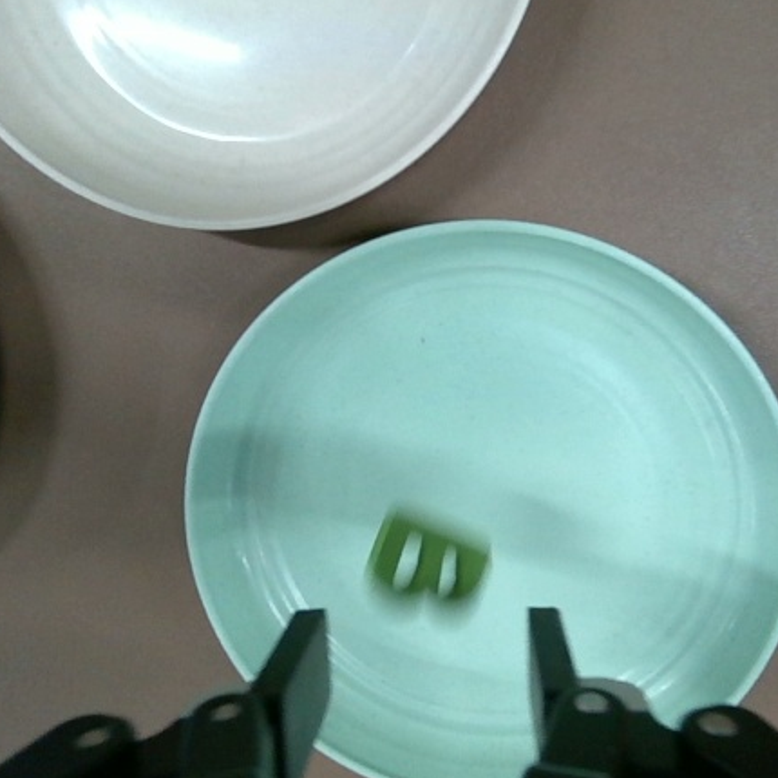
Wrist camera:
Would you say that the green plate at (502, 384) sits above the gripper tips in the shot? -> Yes.
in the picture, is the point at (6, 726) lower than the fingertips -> Yes.
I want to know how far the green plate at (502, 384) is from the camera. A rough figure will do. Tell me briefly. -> 24 centimetres.
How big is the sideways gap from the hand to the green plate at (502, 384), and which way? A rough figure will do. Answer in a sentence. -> That's 2 centimetres right.
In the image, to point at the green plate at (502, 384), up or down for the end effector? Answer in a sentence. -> That's a move up.
